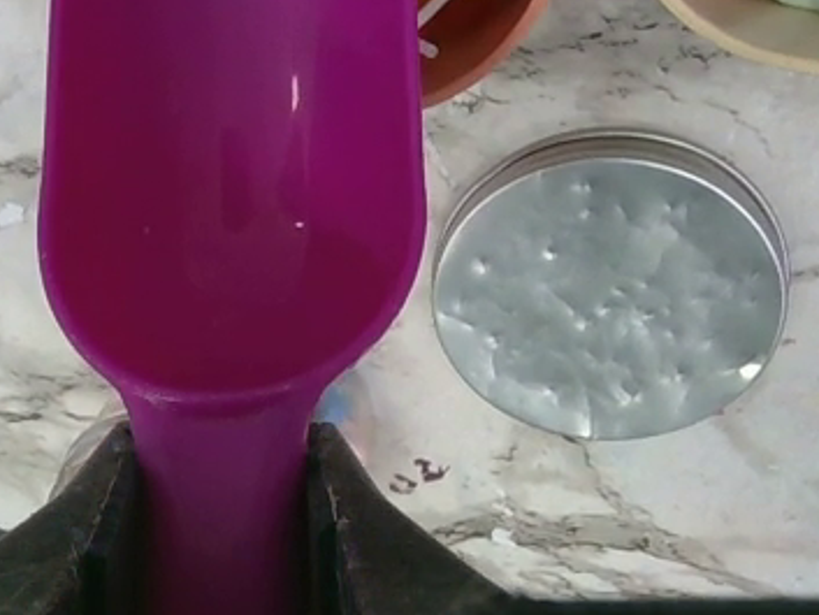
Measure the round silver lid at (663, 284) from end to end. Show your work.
True size ≈ 8.1 cm
Edges: (435, 284), (787, 284)
Size in pixels = 787 - 435 = 352 px
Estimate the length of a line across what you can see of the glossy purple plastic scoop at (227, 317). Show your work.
True size ≈ 4.7 cm
Edges: (59, 317), (390, 317)
Size in pixels = 390 - 59 = 331 px
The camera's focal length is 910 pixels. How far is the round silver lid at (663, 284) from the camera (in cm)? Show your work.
Depth = focal length × true size / size in pixels = 910 × 8.1 / 352 = 20.9 cm
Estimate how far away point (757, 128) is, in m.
0.199
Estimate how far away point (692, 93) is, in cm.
19.9
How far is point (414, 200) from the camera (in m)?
0.132
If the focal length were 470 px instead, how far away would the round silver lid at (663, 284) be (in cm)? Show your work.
Depth = focal length × true size / size in pixels = 470 × 8.1 / 352 = 10.8 cm
